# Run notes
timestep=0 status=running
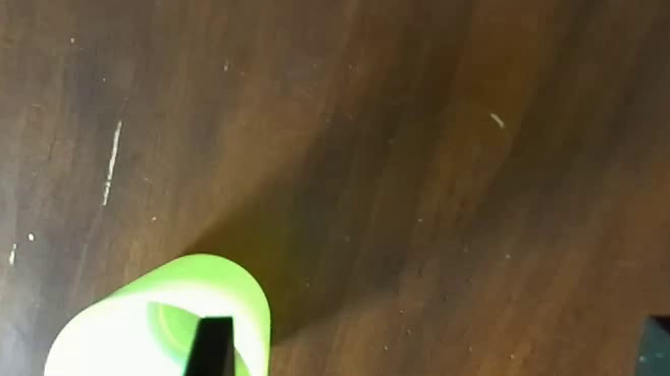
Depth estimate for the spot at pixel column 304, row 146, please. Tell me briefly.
Around 312 millimeters.
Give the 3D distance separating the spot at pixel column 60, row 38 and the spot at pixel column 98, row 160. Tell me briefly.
Somewhere around 52 millimeters.
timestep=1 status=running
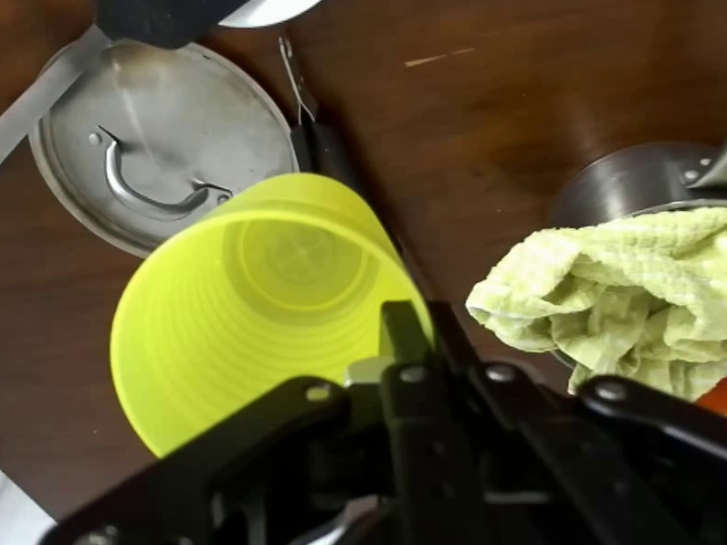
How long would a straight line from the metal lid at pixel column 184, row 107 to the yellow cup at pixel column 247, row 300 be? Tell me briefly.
Estimated: 236 millimeters.
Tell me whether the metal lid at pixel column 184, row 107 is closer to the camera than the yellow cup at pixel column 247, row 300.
no
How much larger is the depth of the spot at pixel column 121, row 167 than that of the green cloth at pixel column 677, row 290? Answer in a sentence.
That's about 85 millimeters.
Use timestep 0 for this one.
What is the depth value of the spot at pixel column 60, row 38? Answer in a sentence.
The depth is 309 millimeters.
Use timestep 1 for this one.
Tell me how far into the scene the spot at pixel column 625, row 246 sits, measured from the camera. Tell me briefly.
About 349 millimeters.
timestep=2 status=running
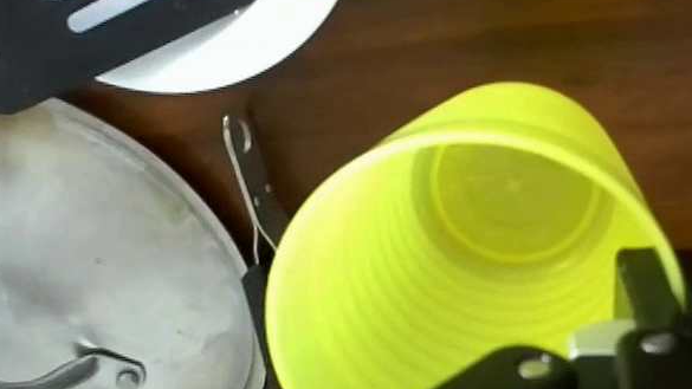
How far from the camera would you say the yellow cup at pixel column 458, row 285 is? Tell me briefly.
About 221 millimeters.
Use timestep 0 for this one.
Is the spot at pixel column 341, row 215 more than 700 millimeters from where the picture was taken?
no
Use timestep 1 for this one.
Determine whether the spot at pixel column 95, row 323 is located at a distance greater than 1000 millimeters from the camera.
no
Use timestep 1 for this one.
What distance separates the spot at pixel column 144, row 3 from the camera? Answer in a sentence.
I'd say 325 millimeters.
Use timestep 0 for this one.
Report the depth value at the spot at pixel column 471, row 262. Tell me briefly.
318 millimeters from the camera.
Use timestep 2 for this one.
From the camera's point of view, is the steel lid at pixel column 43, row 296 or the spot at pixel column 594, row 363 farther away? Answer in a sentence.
That's the steel lid at pixel column 43, row 296.
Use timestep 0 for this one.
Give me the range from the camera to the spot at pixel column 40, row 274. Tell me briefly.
Depth: 332 millimeters.
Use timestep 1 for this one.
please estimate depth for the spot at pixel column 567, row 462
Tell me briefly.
98 millimeters from the camera.
